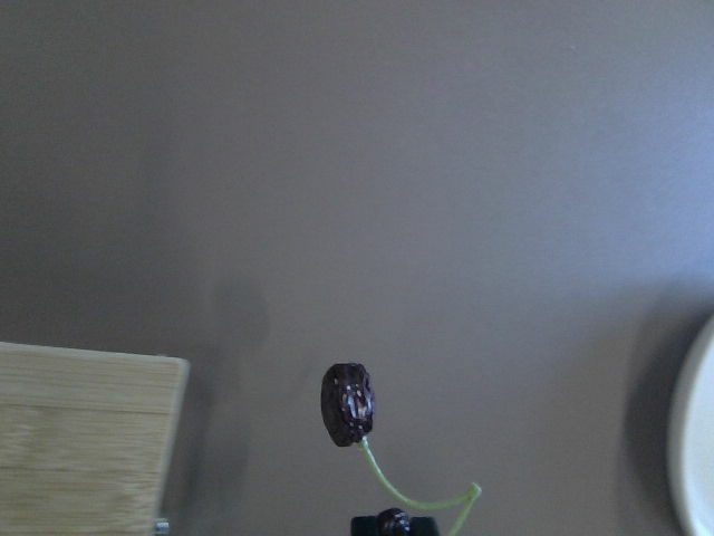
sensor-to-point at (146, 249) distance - 22 cm
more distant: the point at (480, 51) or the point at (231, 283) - the point at (480, 51)
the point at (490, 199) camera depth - 27 cm
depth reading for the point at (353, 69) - 25 cm
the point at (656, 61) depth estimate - 32 cm
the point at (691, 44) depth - 33 cm
